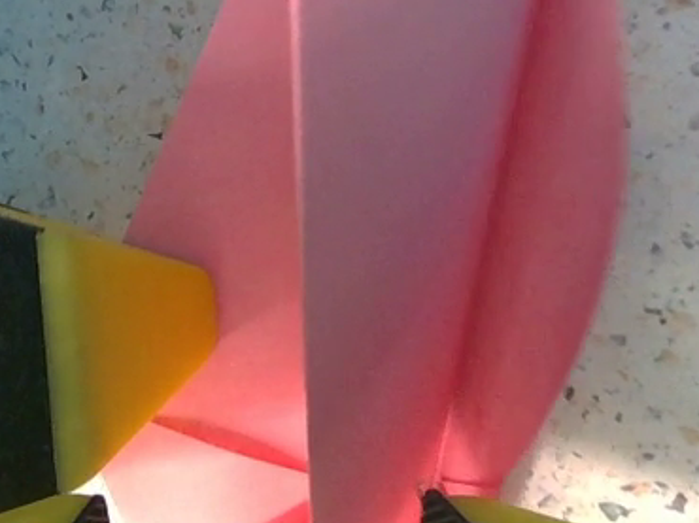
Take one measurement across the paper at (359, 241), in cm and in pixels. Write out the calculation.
Real span ≈ 8.3 cm
Edge pixels: (160, 163), (585, 330)
Span in pixels = √((585 - 160)² + (330 - 163)²) = 457 px
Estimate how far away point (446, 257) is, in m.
0.122
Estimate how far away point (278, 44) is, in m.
0.135
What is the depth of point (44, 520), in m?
0.081
